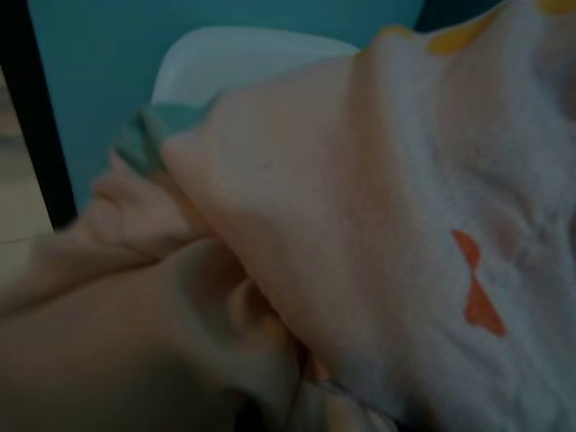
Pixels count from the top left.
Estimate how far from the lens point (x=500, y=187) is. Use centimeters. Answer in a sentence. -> Point (x=500, y=187) sits 6.8 cm from the camera.
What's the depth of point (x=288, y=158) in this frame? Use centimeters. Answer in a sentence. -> Point (x=288, y=158) is at a depth of 7.3 cm.
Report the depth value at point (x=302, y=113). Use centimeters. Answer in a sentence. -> The distance from the camera to point (x=302, y=113) is 7.7 cm.
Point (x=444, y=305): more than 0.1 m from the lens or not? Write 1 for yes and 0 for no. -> 0
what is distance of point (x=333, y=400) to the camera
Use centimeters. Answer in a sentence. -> Point (x=333, y=400) lies at roughly 6.6 cm from the camera.
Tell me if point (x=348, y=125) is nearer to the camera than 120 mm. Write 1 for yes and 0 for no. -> 1
